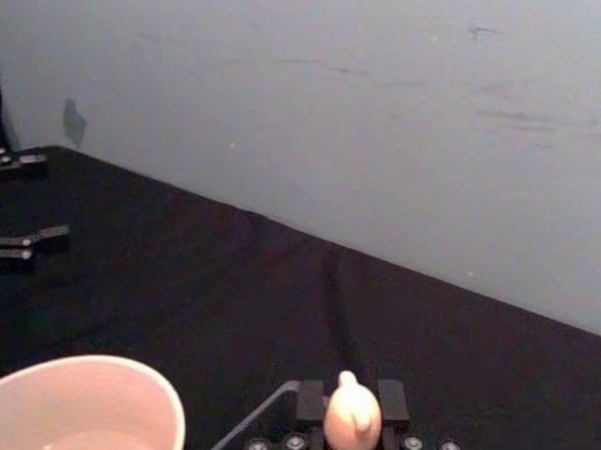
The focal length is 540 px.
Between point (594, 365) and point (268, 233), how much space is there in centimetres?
32.9

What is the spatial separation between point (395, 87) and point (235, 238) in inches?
9.09

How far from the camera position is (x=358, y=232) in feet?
1.787

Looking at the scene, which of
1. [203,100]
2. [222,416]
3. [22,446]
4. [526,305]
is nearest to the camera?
[22,446]

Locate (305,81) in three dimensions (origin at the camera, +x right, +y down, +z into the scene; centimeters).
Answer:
(0.5, -13.5, 51.0)

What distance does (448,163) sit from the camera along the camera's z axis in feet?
1.475

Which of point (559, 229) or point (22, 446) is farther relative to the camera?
point (559, 229)

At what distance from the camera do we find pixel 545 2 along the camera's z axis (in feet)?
1.154

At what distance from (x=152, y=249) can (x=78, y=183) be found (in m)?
0.235

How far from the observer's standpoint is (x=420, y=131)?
45.3 centimetres

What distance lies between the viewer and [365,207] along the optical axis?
20.70 inches

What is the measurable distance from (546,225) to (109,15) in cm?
55.0

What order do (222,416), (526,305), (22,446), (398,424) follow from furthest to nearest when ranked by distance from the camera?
(526,305) > (222,416) > (22,446) > (398,424)

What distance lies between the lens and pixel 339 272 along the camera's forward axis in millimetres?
504

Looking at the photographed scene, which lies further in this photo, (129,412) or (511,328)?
(511,328)

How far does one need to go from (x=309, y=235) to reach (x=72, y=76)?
44.5cm

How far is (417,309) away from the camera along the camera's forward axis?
1.473 ft

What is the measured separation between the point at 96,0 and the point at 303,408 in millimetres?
655

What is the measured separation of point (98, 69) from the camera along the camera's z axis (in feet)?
2.366

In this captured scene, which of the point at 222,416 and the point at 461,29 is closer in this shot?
the point at 222,416

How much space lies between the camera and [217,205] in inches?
25.37

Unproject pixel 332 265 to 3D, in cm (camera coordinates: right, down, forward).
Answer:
(3.1, 3.8, 51.4)

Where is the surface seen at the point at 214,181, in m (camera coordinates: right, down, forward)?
(-0.103, -0.052, 0.661)
